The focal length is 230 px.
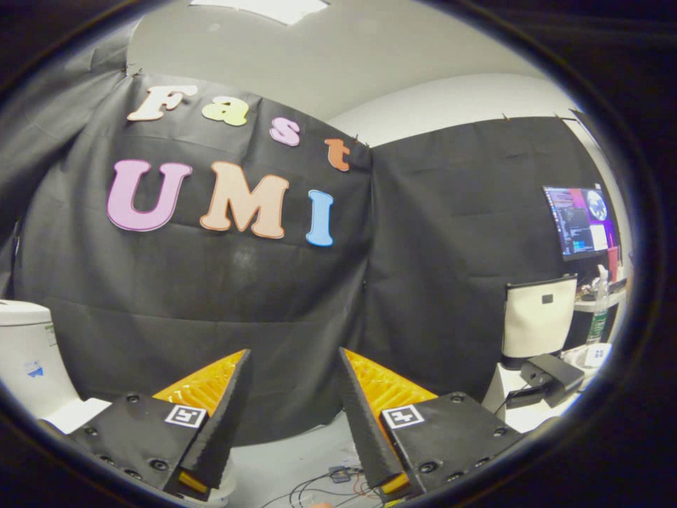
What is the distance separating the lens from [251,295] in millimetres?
786

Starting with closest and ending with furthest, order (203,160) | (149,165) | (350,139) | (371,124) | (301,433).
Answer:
(149,165)
(203,160)
(301,433)
(350,139)
(371,124)

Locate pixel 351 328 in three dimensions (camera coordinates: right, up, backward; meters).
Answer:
(0.075, -0.425, -1.107)

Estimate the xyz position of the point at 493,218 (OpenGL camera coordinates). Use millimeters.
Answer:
(779, 207, -950)

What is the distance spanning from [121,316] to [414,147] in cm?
182.5

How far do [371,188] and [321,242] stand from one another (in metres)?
0.67

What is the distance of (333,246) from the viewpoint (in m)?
1.08

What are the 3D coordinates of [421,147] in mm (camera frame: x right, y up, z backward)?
(578, 807, -1319)

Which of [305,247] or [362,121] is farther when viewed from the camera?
[362,121]

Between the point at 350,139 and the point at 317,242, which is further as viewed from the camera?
the point at 350,139

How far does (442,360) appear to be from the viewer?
0.93 m

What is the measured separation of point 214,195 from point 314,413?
3.876ft

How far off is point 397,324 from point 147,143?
1.47 metres

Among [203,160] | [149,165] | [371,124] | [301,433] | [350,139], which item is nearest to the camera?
[149,165]

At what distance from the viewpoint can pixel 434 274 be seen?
108.3 cm

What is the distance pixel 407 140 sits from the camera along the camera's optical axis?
4.562ft

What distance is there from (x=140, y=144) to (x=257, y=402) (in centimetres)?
126.8

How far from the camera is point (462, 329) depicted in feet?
3.00

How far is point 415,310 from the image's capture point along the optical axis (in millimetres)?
1095

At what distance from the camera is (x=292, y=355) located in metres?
0.86

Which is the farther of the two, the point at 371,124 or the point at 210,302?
the point at 371,124

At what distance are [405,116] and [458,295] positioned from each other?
1672 millimetres

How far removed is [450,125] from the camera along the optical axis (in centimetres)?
131.4
